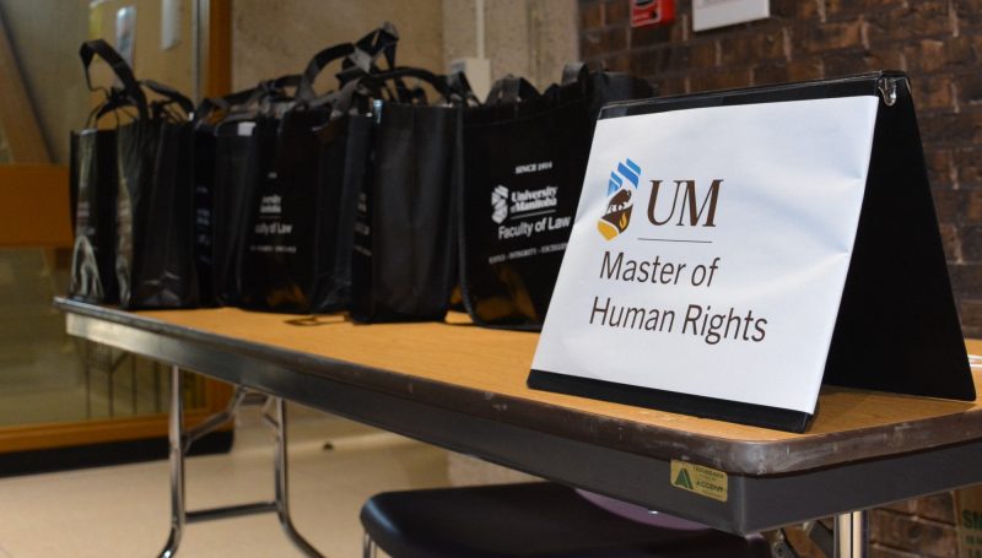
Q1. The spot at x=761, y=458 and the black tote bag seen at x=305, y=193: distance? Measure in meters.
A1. 1.25 meters

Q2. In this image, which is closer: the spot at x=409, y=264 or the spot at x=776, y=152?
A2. the spot at x=776, y=152

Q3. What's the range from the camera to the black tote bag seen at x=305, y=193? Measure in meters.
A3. 2.51 meters

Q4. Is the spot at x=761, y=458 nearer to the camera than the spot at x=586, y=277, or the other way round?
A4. the spot at x=761, y=458

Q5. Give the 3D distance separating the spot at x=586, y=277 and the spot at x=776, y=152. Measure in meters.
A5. 0.22 meters

